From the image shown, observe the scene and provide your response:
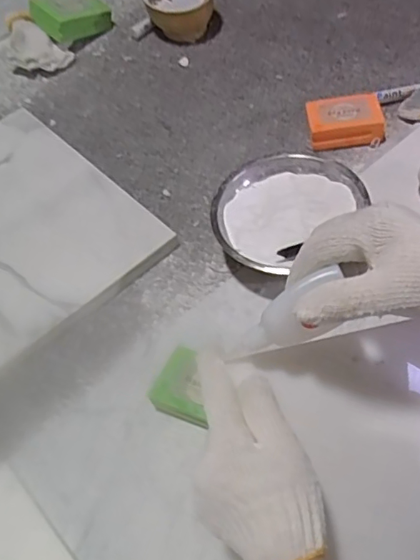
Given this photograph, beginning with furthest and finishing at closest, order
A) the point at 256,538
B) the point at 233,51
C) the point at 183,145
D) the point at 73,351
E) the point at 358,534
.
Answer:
the point at 233,51
the point at 183,145
the point at 73,351
the point at 358,534
the point at 256,538

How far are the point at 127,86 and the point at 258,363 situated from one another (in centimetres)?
55.0

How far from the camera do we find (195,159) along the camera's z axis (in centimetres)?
69.5

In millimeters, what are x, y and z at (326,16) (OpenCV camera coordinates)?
(185, -384, 813)

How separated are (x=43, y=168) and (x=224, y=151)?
0.216m

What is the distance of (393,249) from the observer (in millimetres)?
304

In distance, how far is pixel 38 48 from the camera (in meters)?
0.810

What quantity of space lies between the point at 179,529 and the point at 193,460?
0.060m

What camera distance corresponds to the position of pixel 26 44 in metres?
0.815

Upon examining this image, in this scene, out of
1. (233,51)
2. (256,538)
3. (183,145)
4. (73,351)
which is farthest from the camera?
(233,51)

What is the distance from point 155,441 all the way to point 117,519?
7.3 cm

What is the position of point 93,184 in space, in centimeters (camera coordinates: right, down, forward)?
(-12.3, -10.2, 66.8)

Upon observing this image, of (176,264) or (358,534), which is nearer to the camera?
(358,534)

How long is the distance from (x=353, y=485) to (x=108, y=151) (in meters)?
0.523

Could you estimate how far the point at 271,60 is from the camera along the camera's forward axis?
78.4 centimetres

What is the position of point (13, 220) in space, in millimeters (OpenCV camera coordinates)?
(-209, -58, 660)

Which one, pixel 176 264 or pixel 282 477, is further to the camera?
pixel 176 264

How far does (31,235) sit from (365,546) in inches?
19.04

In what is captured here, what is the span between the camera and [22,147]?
72.1cm

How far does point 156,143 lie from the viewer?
721 mm

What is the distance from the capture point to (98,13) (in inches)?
32.83

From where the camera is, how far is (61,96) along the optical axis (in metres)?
0.796
